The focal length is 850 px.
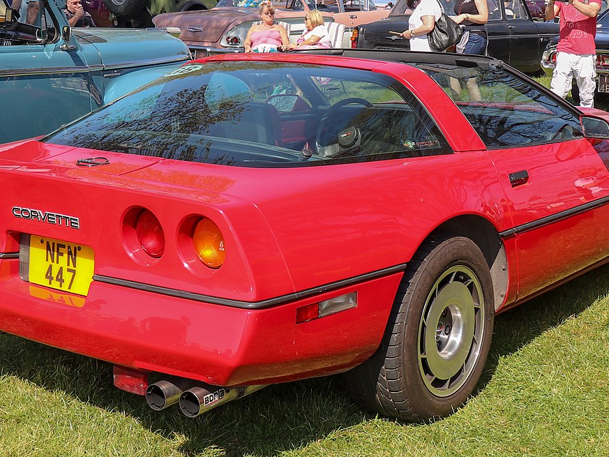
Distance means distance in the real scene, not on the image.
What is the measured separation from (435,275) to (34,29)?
386cm

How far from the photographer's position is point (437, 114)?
339 centimetres

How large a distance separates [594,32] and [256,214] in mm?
6473

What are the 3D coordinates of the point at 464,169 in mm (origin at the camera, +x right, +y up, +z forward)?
(620, 229, 3271)

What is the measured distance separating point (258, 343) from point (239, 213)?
0.38 metres

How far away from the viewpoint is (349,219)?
2718 millimetres

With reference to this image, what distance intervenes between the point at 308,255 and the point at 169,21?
11453 millimetres

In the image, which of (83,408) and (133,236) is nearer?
(133,236)

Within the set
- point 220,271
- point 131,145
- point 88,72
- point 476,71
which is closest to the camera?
point 220,271

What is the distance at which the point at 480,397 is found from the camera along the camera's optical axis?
3.41 metres

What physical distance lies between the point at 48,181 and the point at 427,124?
4.82 feet

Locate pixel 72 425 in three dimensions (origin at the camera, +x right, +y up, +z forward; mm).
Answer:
(-845, -720, 3092)

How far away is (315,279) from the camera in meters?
2.57

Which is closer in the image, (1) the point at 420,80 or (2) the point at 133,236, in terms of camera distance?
(2) the point at 133,236

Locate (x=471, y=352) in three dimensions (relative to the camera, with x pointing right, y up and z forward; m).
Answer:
(0.67, -0.49, 3.36)

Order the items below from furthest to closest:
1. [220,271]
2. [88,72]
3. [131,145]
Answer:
[88,72], [131,145], [220,271]

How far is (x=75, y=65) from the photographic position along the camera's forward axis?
5.76 meters

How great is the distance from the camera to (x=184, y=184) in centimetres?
263

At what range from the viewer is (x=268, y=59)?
3788 mm

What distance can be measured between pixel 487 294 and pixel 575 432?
0.61m

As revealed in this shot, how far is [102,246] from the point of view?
8.72ft

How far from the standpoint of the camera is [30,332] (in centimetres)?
287

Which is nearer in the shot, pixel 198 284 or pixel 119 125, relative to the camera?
pixel 198 284
